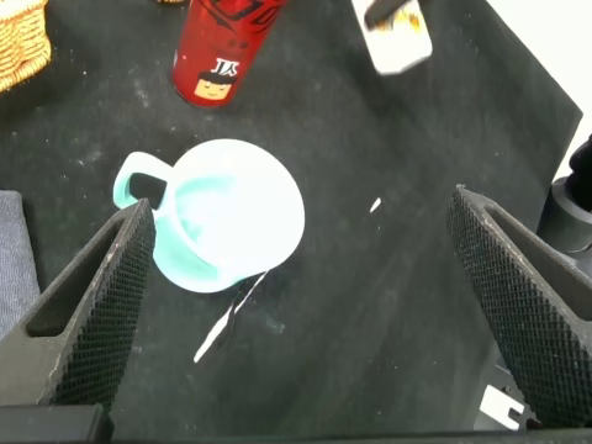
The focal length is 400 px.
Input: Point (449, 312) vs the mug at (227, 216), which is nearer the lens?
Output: I'd say the mug at (227, 216).
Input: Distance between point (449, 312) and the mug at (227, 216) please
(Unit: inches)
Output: It's about 11.0 in.
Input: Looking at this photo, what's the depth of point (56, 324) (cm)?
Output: It's about 7.5 cm away.
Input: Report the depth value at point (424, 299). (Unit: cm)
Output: I'd say 39.1 cm.
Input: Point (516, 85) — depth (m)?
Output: Roughly 0.623 m from the viewpoint.
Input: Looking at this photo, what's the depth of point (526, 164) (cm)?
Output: 56.4 cm from the camera.
